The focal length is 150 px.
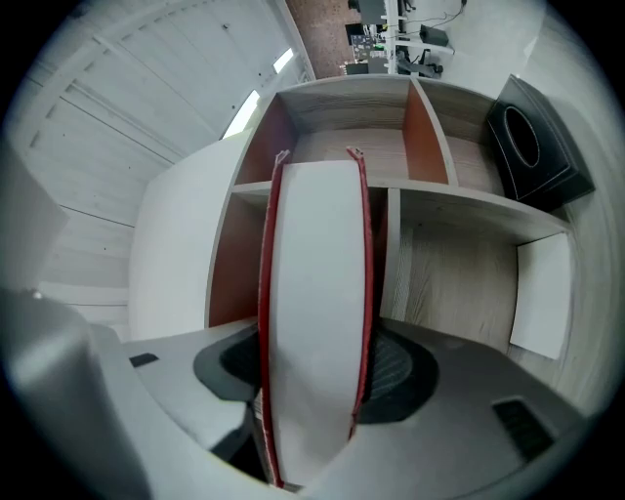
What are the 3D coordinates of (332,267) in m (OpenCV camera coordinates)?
(0.009, 0.010, 0.073)

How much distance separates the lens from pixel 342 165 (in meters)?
0.083

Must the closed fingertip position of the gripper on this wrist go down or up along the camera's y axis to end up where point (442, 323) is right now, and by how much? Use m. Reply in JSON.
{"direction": "down", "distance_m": 0.083}

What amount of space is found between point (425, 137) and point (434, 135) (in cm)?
3.3

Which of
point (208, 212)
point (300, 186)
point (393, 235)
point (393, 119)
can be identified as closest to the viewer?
point (300, 186)

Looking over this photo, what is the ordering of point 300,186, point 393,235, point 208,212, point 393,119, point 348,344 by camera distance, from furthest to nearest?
point 208,212 → point 393,119 → point 393,235 → point 300,186 → point 348,344

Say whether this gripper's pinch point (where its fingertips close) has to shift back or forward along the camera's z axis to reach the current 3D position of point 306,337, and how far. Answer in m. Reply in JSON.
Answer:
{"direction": "back", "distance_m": 0.040}

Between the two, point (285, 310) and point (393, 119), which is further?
point (393, 119)

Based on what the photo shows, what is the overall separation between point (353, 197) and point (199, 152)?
2.770 feet

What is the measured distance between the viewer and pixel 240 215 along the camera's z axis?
213 millimetres

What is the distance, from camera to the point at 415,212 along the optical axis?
0.553 ft

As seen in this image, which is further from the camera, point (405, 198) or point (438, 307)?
point (438, 307)

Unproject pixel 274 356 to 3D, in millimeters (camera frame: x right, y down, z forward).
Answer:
(-21, 58, 65)

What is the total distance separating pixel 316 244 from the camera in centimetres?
7.7

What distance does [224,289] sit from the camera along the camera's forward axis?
19.7 cm

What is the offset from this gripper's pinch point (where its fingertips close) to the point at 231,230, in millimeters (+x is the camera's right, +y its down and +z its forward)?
(-117, -77, 96)

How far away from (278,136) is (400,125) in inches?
11.01

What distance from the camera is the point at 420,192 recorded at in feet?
0.409

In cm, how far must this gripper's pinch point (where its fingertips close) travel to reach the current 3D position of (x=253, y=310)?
20.4

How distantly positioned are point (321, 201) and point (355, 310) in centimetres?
6.0

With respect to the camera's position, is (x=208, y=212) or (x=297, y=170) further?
(x=208, y=212)

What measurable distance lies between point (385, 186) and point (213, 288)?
0.810ft

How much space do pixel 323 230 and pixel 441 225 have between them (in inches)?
8.80

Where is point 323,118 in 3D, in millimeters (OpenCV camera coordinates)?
(21, -302, 282)

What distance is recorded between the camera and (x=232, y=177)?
0.644 ft

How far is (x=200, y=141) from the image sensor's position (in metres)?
1.289

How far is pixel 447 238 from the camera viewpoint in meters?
0.213
